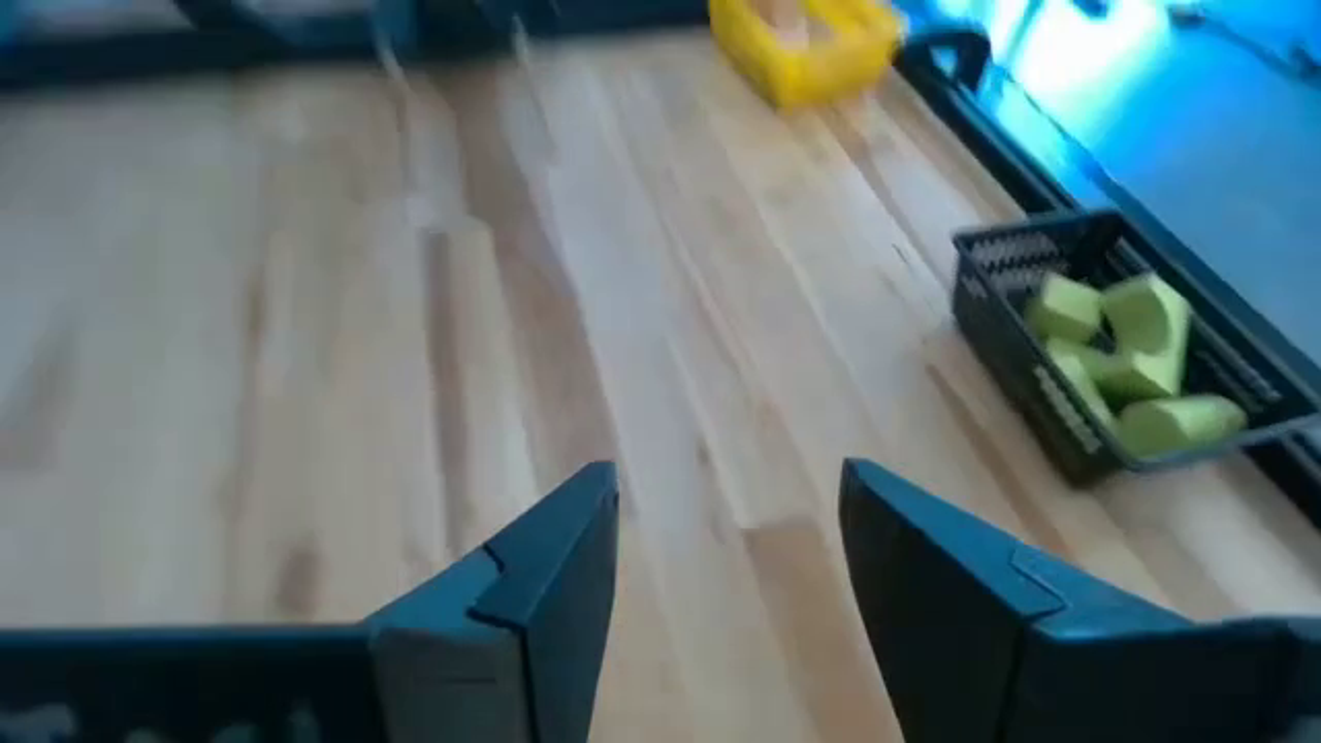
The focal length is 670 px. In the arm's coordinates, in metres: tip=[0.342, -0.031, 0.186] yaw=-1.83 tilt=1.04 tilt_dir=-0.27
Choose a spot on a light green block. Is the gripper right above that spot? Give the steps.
Light green block: at (1061, 316)
Spot straight below the gripper: (684, 735)
Offset right in the image: about 0.205 m
Offset up in the image: about 0.200 m
Image right, in the arm's axes = (cos(yaw), sin(yaw)) = (cos(-1.83), sin(-1.83)) = (-0.256, -0.967)
Image up, in the arm's axes = (-sin(yaw), cos(yaw)) = (0.967, -0.256)
Move = offset right * image right + offset up * image up = 0.205 * (-0.256, -0.967) + 0.200 * (0.967, -0.256) = (0.141, -0.249) m
Goal = tip + move = (0.342, -0.031) + (0.141, -0.249) = (0.483, -0.280) m
Distance to move = sqrt(0.141^2 + (-0.249)^2) = 0.286 m
Lined up (within 0.02 m)? 0.286 >= 0.02, so no
